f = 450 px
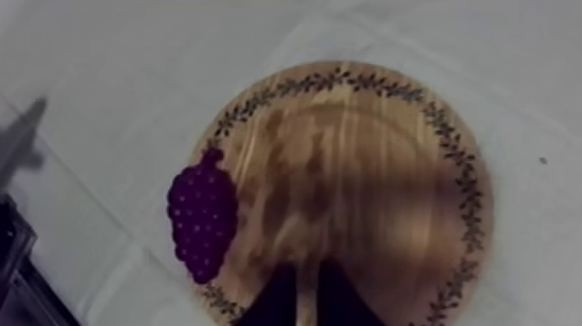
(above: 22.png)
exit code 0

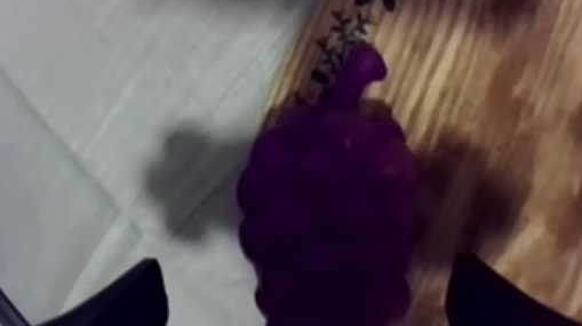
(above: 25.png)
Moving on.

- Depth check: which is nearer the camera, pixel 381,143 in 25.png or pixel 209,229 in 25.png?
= pixel 381,143 in 25.png
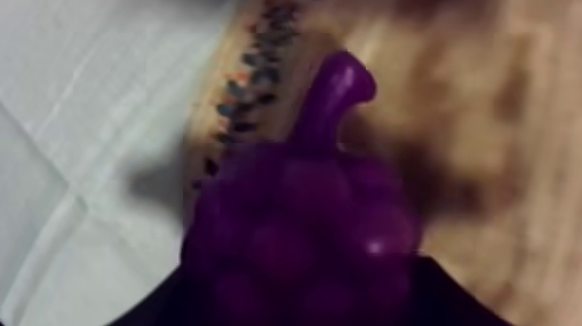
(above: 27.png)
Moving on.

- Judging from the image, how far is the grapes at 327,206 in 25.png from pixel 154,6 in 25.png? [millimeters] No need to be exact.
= 130
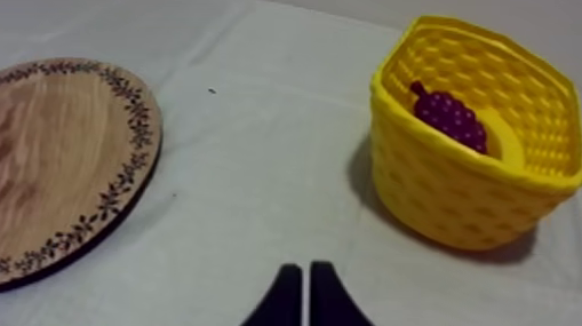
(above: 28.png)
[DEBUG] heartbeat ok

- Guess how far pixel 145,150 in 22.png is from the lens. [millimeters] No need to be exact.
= 484
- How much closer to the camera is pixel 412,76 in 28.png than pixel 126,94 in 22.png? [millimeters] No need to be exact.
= 84
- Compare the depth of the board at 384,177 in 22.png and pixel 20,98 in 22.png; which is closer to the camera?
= board at 384,177 in 22.png
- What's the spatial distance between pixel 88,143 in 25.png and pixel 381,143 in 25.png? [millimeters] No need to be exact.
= 153
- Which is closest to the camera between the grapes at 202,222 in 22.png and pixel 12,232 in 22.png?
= grapes at 202,222 in 22.png
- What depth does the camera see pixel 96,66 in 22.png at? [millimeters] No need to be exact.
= 539
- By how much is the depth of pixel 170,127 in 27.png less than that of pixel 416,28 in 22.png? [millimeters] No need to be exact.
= 242
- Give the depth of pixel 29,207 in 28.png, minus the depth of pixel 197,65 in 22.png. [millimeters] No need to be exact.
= -180
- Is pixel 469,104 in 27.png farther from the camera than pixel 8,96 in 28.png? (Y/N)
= N
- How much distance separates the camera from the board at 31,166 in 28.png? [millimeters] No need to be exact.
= 350
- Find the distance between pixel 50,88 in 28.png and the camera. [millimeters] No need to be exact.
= 430
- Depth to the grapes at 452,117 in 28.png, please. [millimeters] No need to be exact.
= 384
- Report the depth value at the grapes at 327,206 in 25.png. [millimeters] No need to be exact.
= 131
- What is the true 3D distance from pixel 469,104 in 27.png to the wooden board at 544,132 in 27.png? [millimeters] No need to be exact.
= 39
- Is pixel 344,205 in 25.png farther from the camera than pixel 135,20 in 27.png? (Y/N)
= N
